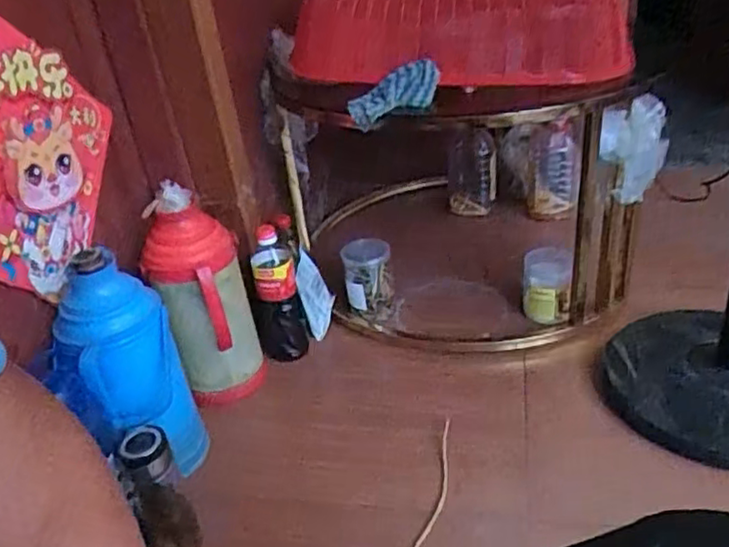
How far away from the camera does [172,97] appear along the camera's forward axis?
42.11 inches

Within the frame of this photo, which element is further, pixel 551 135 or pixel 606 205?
pixel 551 135

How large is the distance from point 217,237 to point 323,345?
344 mm

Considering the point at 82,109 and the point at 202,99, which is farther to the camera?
the point at 202,99

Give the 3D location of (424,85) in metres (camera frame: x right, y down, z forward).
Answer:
(0.095, -0.298, 1.036)

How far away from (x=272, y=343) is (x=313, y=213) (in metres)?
0.47

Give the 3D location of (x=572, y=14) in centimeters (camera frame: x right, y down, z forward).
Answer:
(36.3, -45.1, 113.8)

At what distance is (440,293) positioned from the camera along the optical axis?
1.35m

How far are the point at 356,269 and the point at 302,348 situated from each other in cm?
18.4

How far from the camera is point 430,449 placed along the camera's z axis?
1.03 meters

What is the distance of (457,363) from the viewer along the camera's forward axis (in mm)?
1199

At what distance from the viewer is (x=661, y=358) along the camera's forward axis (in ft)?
3.66

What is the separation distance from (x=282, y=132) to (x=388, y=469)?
66.2cm

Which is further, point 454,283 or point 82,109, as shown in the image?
point 454,283

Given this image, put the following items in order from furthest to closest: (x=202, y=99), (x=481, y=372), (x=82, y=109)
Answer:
(x=481, y=372) > (x=202, y=99) > (x=82, y=109)

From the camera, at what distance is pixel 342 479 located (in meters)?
0.99

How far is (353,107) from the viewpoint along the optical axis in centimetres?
106.8

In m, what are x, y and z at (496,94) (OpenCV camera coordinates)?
(0.213, -0.289, 1.054)

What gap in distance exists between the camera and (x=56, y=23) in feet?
3.14

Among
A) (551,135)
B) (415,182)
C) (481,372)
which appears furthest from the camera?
(415,182)

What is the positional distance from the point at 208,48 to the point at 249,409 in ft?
1.95

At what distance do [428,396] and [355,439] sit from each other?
161mm

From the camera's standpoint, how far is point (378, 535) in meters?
0.92
